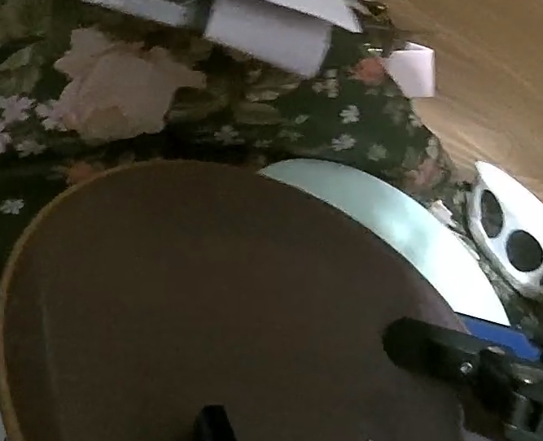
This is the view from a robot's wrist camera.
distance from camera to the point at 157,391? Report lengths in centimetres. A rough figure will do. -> 13 cm
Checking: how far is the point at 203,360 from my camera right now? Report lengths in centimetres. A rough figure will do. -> 15 cm
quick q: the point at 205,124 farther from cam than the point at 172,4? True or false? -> true
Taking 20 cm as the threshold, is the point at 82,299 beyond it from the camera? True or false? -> false
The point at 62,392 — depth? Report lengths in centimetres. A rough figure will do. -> 10 cm
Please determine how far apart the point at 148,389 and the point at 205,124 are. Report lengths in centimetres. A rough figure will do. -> 14 cm
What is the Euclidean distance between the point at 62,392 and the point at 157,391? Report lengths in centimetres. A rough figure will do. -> 3 cm
